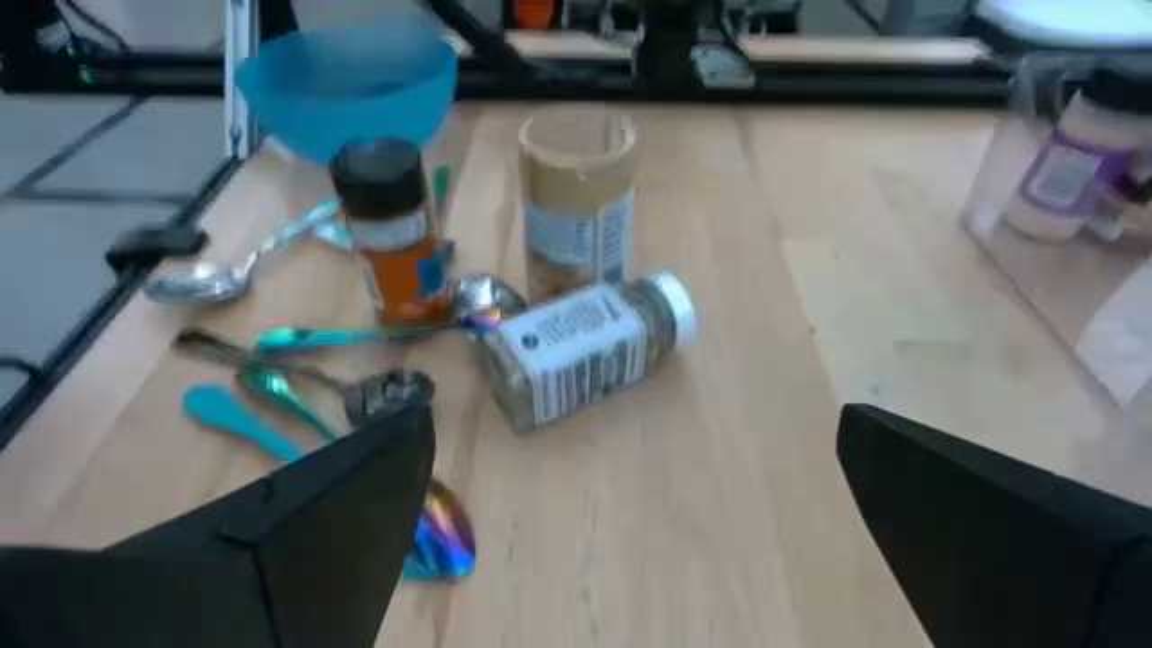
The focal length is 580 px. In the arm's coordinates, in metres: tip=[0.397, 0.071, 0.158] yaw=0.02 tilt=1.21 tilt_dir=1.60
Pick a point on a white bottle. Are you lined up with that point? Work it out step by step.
White bottle: at (1102, 134)
Where the gripper would land, going straight down: below the picture
Error right in the picture ≈ 0.307 m
Error up in the picture ≈ 0.272 m
Picture right, in the arm's axes = (cos(yaw), sin(yaw)) = (cos(0.02), sin(0.02)) = (1.000, 0.020)
Picture up, in the arm's axes = (-sin(yaw), cos(yaw)) = (-0.020, 1.000)
Move = error right × picture right + error up × picture up = 0.307 × (1.000, 0.020) + 0.272 × (-0.020, 1.000) = (0.302, 0.278) m
Goal = tip + move = (0.397, 0.071) + (0.302, 0.278) = (0.699, 0.349) m
Length of the move = √(0.302² + 0.278²) = 0.410 m
Lined up (within 0.02 m)? 0.410 ≥ 0.02, so no
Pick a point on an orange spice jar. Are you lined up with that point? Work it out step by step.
Orange spice jar: at (373, 168)
Where the gripper would land, going straight down: below the picture
Error right in the picture ≈ -0.107 m
Error up in the picture ≈ 0.182 m
Picture right, in the arm's axes = (cos(yaw), sin(yaw)) = (cos(0.02), sin(0.02)) = (1.000, 0.020)
Picture up, in the arm's axes = (-sin(yaw), cos(yaw)) = (-0.020, 1.000)
Move = error right × picture right + error up × picture up = -0.107 × (1.000, 0.020) + 0.182 × (-0.020, 1.000) = (-0.111, 0.180) m
Goal = tip + move = (0.397, 0.071) + (-0.111, 0.180) = (0.286, 0.251) m
Length of the move = √((-0.111)² + 0.180²) = 0.211 m
Lined up (within 0.02 m)? 0.211 ≥ 0.02, so no
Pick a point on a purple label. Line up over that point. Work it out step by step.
Purple label: at (1073, 170)
Where the gripper would land, going straight down: below the picture
Error right in the picture ≈ 0.302 m
Error up in the picture ≈ 0.271 m
Picture right, in the arm's axes = (cos(yaw), sin(yaw)) = (cos(0.02), sin(0.02)) = (1.000, 0.020)
Picture up, in the arm's axes = (-sin(yaw), cos(yaw)) = (-0.020, 1.000)
Move = error right × picture right + error up × picture up = 0.302 × (1.000, 0.020) + 0.271 × (-0.020, 1.000) = (0.297, 0.277) m
Goal = tip + move = (0.397, 0.071) + (0.297, 0.277) = (0.694, 0.348) m
Length of the move = √(0.297² + 0.277²) = 0.406 m
Already lined up (within 0.02 m)? 0.406 ≥ 0.02, so no
